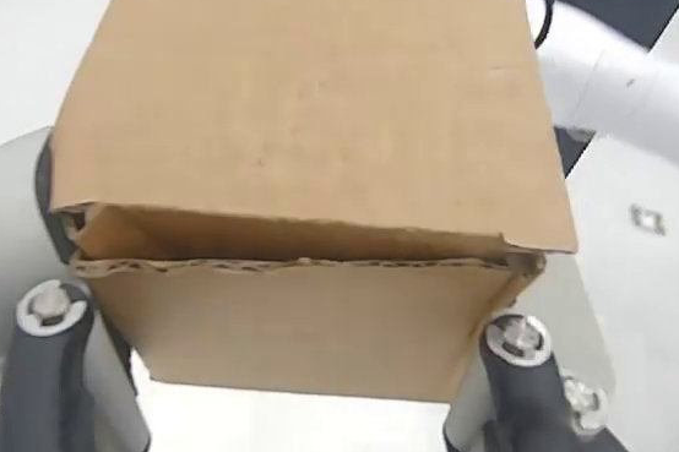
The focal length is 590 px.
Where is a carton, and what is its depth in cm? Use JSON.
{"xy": [313, 123], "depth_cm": 9.3}
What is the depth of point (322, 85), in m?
0.097
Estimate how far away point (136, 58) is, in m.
0.101
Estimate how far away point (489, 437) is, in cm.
8.5
